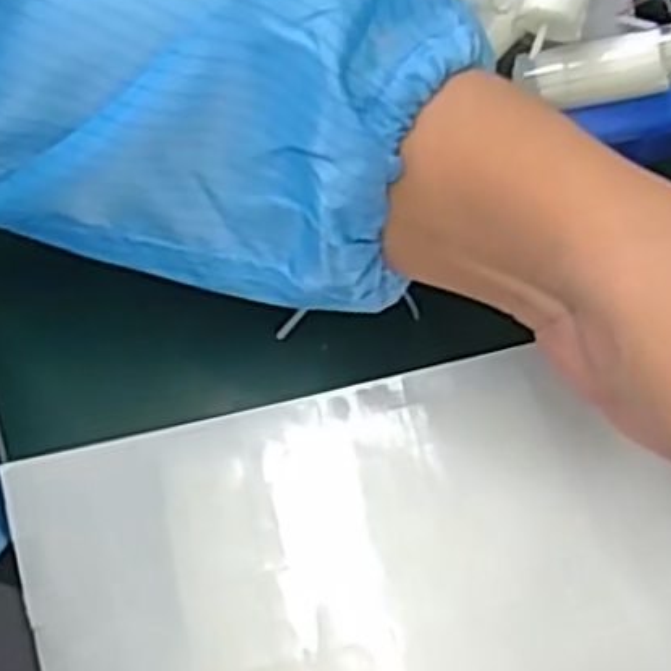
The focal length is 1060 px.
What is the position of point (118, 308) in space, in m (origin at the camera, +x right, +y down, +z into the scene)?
(-0.079, -0.010, 0.399)

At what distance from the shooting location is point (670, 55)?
333 mm

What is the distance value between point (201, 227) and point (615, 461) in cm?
15.7

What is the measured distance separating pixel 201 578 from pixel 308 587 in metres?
0.037

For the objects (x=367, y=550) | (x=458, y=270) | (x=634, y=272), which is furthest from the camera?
(x=367, y=550)

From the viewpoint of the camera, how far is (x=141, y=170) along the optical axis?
296 mm

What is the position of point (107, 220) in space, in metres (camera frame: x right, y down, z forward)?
(-0.065, -0.033, 0.315)

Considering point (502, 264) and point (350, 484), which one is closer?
point (502, 264)

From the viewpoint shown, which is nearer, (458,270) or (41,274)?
(458,270)

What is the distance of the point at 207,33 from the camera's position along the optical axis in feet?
0.874

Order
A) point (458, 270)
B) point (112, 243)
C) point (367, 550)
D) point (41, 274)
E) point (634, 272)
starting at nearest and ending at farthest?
1. point (634, 272)
2. point (458, 270)
3. point (112, 243)
4. point (367, 550)
5. point (41, 274)

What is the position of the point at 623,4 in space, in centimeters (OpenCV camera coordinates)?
(9.4, -10.9, 34.5)

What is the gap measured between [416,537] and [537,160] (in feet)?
0.482

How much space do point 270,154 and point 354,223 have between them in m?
0.030

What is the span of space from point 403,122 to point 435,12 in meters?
0.030

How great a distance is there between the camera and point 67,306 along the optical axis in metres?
0.398

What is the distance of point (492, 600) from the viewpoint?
13.75 inches

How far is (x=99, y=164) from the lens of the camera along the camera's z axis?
0.295 meters

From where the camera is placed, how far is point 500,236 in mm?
268

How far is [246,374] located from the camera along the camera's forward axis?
1.263 ft

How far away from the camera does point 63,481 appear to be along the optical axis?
0.377 metres
